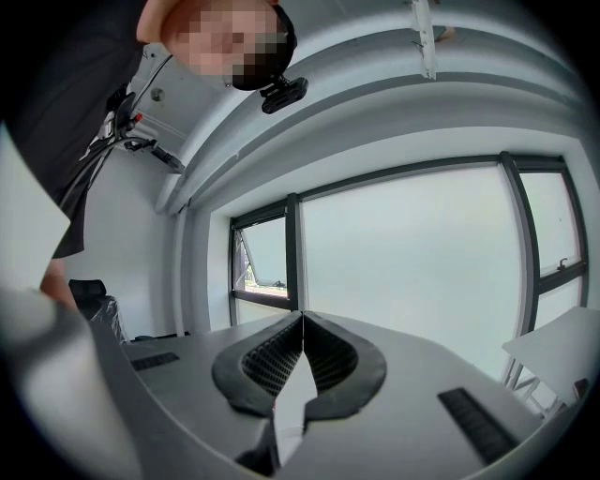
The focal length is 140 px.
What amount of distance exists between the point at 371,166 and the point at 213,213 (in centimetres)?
153.0

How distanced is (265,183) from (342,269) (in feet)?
2.63

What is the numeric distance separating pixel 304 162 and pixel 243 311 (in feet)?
5.14

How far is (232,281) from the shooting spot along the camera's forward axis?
148.3 cm

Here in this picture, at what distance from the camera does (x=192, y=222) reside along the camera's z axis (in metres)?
1.72

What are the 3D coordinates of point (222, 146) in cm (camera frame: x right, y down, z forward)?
(-52.2, -63.0, 76.6)

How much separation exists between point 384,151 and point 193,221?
2.24 m

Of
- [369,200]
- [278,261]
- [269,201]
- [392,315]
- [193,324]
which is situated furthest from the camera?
[193,324]

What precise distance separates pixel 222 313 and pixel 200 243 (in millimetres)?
846

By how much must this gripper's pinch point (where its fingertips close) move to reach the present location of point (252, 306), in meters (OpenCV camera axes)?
(-0.501, 0.615, 1.252)

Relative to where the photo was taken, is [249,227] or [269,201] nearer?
[269,201]

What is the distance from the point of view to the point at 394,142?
550 mm

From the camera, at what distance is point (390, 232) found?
2.624ft

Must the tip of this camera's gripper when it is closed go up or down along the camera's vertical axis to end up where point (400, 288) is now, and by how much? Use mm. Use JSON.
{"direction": "down", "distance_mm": 227}

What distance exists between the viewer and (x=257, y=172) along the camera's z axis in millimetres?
1004

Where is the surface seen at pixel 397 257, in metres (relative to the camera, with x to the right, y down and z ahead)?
(0.583, 0.094, 0.762)

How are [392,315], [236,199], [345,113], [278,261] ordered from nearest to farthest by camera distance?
1. [345,113]
2. [392,315]
3. [236,199]
4. [278,261]

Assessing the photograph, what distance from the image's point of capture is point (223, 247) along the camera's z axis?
1470mm

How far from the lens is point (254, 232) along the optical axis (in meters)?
1.50

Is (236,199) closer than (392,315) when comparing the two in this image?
No

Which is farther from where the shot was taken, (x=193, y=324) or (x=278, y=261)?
(x=193, y=324)

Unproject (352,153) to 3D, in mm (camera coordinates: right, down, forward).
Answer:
(275, -475, 665)

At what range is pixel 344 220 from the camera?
3.164ft

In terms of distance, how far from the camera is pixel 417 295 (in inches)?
26.45

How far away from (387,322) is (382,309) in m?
0.09

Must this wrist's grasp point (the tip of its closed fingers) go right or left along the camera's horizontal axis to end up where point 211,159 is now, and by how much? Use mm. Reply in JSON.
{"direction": "left", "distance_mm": 652}

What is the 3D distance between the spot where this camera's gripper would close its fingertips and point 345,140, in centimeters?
84.6
